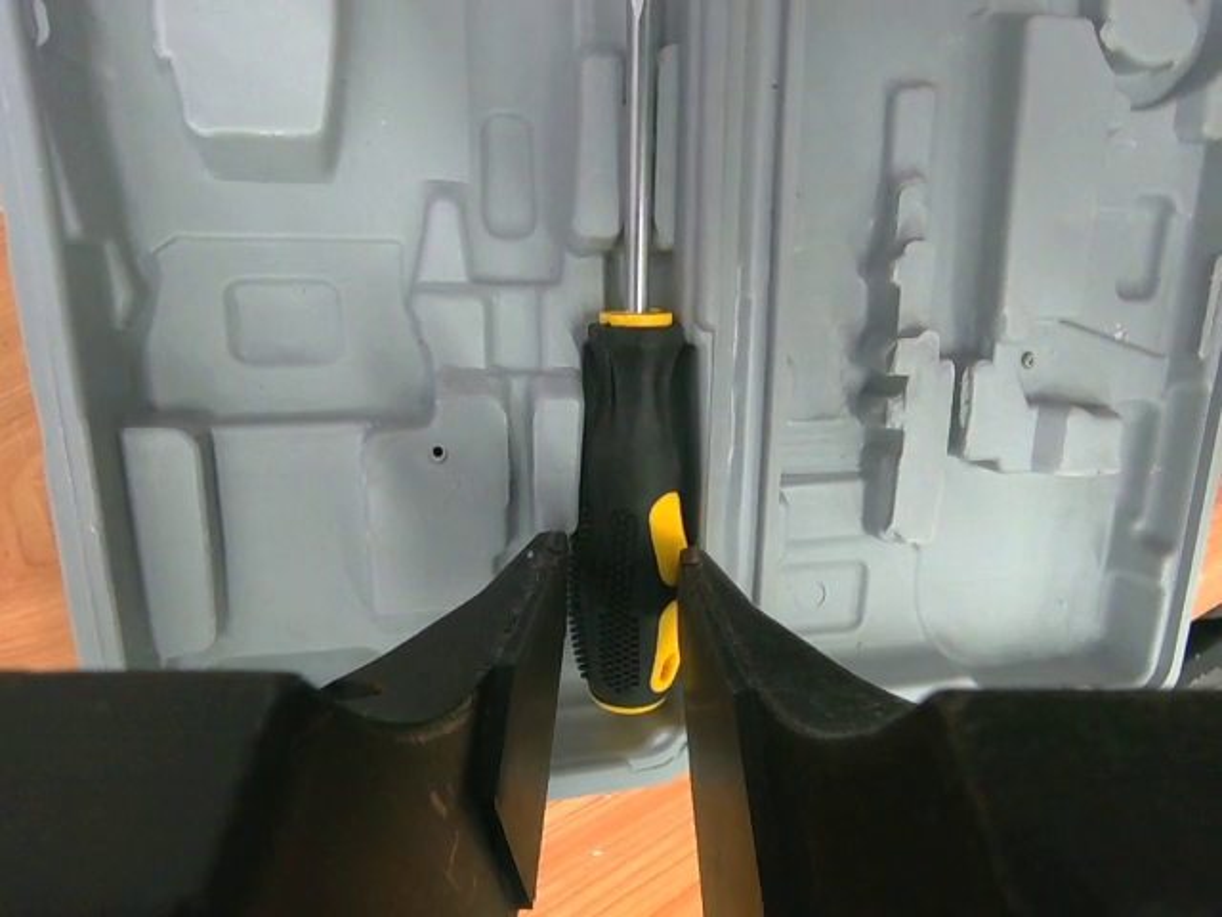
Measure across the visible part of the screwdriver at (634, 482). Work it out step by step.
Physical size ≈ 12.0 cm
Edge pixels: (622, 713), (656, 103)
Size in the image = √((656 - 622)² + (713 - 103)²) = 611 px
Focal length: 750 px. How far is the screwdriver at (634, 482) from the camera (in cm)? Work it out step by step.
Depth = focal length × physical size / size in the image = 750 × 12.0 / 611 = 14.7 cm
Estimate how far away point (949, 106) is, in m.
0.161
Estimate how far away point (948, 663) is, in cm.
19.8
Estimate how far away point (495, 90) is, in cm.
14.0
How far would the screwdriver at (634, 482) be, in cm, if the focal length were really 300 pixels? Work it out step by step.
Depth = focal length × physical size / size in the image = 300 × 12.0 / 611 = 5.9 cm
